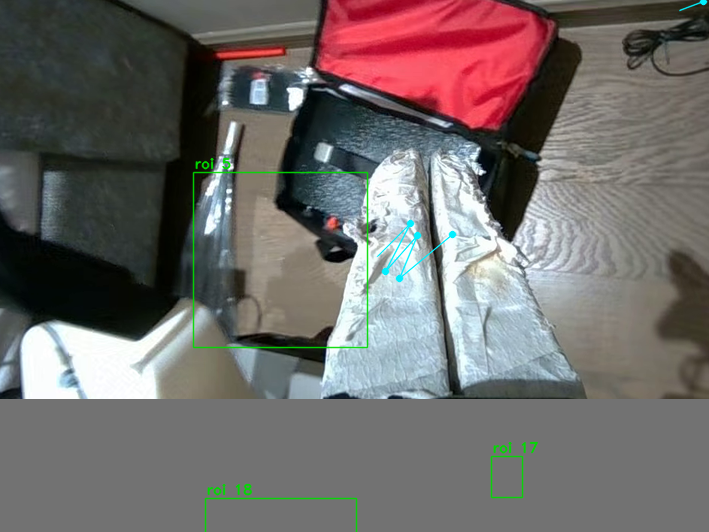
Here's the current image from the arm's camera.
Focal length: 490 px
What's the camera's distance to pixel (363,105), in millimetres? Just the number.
698
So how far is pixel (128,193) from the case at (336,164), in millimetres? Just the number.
408
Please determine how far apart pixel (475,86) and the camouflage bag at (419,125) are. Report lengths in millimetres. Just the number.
90
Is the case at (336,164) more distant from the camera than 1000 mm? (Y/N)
N
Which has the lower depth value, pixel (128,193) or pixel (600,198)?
pixel (600,198)
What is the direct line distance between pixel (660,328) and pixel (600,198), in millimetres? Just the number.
191
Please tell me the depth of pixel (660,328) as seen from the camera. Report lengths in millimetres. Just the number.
626
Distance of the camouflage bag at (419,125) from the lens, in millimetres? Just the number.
655
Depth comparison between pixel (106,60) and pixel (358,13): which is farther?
pixel (106,60)
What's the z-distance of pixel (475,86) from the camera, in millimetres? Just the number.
630
